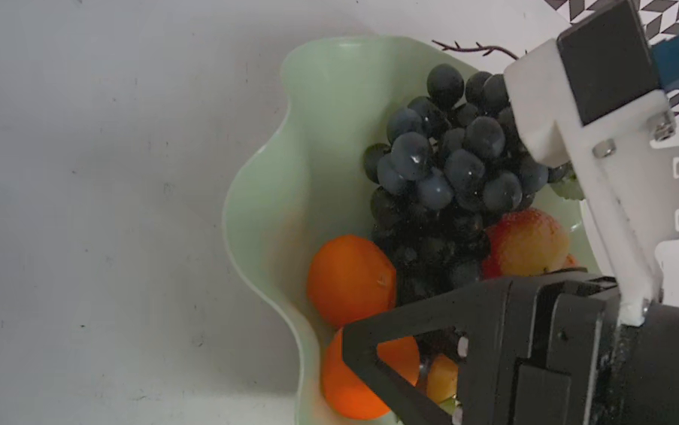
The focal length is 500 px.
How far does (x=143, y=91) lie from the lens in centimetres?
23.3

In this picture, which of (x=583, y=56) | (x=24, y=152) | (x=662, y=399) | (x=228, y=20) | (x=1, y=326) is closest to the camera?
(x=662, y=399)

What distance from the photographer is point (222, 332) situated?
21.4 cm

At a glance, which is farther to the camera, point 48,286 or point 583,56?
point 48,286

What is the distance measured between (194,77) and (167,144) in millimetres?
34

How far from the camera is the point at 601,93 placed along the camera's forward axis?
14.7 cm

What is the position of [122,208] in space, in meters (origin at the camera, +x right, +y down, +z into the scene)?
(-0.076, 0.001, 0.212)

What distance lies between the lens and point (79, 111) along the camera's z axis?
21.7 cm

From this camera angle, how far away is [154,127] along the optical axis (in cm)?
23.0

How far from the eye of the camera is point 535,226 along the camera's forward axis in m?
0.234

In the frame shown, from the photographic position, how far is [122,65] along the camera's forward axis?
0.762ft

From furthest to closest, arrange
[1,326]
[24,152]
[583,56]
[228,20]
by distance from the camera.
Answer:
[228,20]
[24,152]
[1,326]
[583,56]

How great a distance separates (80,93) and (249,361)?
0.110 meters

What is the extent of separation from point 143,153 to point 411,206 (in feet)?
0.356

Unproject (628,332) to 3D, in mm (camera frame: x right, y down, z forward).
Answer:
(87, 33, 135)

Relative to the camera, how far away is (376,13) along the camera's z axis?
0.337 m

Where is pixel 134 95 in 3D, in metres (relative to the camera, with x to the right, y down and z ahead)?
(-0.075, -0.040, 0.230)

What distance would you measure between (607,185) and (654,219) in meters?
0.018

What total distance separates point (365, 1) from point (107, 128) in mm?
179

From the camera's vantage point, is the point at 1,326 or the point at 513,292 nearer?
the point at 513,292

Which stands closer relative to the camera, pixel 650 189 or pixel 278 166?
pixel 650 189

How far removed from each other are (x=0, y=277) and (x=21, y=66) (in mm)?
70

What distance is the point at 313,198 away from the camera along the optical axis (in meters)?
0.244
